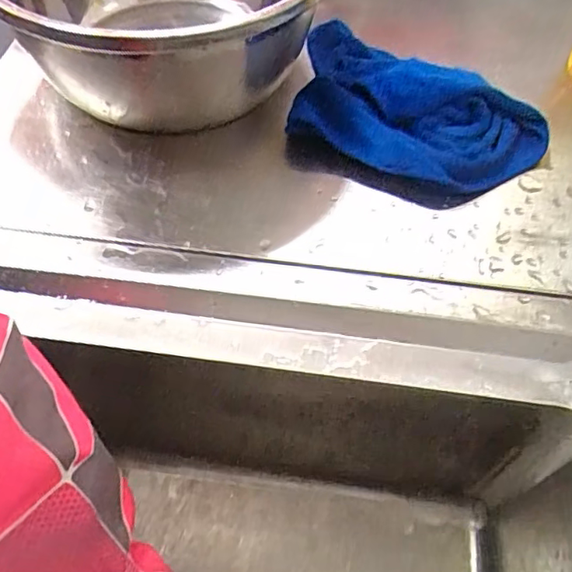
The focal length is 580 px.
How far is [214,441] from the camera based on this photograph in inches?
19.11

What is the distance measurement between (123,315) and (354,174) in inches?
8.13

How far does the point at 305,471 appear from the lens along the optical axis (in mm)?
511

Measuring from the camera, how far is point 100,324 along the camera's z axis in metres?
0.371

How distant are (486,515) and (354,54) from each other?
0.408 meters

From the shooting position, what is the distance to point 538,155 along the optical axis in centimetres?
45.7

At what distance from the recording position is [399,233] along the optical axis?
16.60 inches

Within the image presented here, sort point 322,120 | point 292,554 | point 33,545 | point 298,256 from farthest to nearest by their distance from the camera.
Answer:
1. point 292,554
2. point 322,120
3. point 298,256
4. point 33,545

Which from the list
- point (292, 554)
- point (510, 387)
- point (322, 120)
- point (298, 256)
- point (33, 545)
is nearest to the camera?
point (33, 545)

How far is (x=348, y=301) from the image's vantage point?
0.382m

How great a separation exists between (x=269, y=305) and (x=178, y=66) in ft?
0.574

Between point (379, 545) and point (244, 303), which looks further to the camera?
point (379, 545)

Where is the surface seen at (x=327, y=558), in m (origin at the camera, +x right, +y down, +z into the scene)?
(0.036, 0.237, 0.505)

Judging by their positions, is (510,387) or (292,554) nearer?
(510,387)

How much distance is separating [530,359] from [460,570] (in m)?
0.233

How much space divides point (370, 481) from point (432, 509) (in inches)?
2.44

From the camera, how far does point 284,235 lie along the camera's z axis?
16.09 inches

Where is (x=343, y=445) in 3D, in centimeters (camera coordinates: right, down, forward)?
(4.5, 12.5, 45.5)

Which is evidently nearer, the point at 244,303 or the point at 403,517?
the point at 244,303

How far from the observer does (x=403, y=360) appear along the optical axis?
36.2 cm

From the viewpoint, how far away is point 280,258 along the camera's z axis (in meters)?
0.398

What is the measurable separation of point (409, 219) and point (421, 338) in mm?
101

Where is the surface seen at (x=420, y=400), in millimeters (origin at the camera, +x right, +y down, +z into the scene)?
(86, 73, 373)
